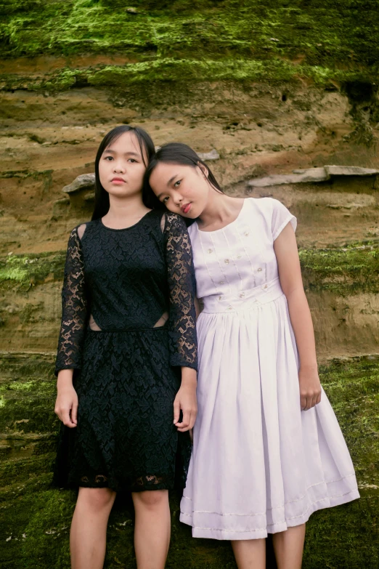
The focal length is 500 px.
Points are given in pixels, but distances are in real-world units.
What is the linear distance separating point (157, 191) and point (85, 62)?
168 cm

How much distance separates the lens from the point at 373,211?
136 inches

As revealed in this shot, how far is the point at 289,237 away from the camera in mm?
2559

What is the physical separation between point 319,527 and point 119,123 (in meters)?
2.84

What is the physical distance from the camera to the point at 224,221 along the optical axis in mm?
2598

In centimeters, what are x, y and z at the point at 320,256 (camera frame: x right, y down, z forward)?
(85, -18, 326)

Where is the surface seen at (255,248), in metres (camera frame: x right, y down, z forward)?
(0.33, -0.18, 2.50)

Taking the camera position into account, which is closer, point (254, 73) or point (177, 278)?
point (177, 278)

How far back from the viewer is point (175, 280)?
2.42 m

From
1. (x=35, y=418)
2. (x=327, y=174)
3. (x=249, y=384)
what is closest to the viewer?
(x=249, y=384)

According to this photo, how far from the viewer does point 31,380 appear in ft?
10.1

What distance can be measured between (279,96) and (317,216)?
3.05 feet

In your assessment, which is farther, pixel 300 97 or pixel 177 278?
pixel 300 97

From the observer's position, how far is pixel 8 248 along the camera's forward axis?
3.49m

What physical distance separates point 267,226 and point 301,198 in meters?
1.01

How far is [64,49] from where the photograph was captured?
361cm

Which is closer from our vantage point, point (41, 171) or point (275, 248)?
point (275, 248)

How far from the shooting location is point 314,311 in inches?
127

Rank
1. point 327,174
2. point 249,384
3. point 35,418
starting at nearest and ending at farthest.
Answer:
point 249,384
point 35,418
point 327,174

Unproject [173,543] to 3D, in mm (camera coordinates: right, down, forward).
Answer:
(-82, 1292, 2516)

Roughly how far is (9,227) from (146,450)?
6.72 ft

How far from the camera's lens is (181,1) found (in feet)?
12.0

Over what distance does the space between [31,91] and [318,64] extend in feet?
6.82
